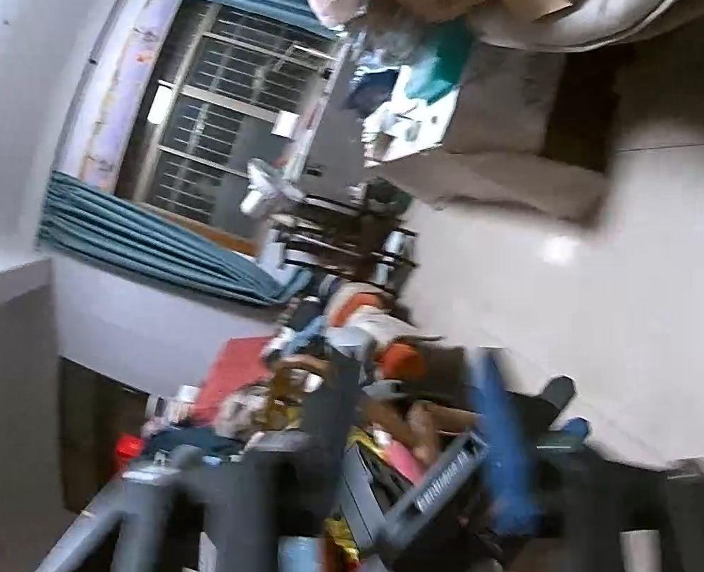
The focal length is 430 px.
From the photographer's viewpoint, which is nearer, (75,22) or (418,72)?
(418,72)

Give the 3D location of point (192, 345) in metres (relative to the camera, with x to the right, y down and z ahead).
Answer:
(-1.331, 0.504, 3.406)

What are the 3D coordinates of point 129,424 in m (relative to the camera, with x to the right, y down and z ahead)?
(-2.065, 1.282, 3.461)

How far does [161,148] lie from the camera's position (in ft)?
10.75

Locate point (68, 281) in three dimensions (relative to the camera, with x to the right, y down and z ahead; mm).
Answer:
(-2433, 22, 3129)

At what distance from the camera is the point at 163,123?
322.9 centimetres

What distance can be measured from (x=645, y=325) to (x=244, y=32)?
3.64 meters

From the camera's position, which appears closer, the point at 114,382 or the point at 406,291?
the point at 406,291

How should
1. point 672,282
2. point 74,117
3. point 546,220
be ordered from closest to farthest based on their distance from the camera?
1. point 672,282
2. point 546,220
3. point 74,117

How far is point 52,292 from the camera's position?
3122 mm

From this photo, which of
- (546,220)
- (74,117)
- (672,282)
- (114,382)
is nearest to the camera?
(672,282)

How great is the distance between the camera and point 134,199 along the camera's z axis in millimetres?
3313

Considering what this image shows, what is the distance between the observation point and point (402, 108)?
117.0cm

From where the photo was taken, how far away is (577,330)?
92.3 cm

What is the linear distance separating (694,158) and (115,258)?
357.9 centimetres

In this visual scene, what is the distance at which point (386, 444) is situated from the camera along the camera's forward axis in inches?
32.28

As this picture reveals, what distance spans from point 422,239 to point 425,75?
57.77 inches

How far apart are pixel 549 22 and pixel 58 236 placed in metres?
3.70

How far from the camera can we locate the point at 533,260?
1.19m

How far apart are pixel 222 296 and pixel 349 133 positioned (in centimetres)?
159.3

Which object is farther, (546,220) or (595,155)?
(546,220)

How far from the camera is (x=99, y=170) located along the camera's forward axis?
308.4 cm

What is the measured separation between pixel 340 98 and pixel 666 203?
2.60 meters
